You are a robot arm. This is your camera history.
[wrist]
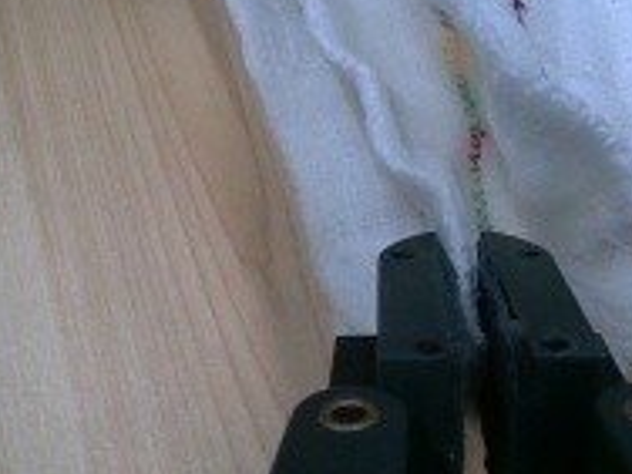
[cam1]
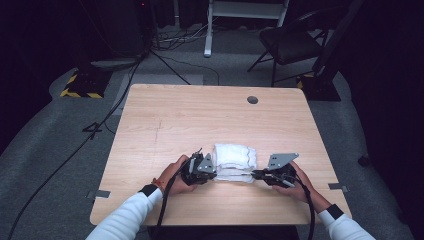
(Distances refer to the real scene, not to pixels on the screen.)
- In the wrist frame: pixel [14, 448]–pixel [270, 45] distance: 9 cm
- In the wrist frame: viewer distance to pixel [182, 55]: 17 cm
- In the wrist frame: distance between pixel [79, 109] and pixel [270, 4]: 5 cm
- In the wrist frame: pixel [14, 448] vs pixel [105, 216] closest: pixel [14, 448]
